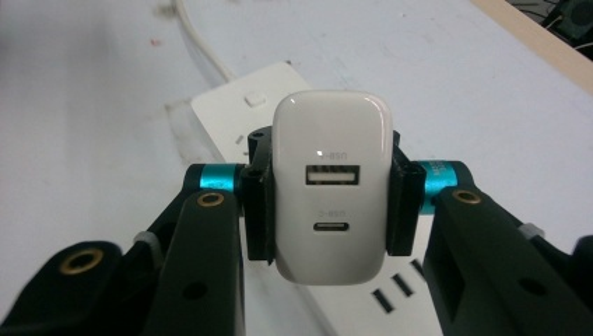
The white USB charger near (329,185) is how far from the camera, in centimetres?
8.2 centimetres
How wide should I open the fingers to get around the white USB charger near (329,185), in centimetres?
3.0 centimetres
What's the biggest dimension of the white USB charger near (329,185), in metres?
0.056 metres
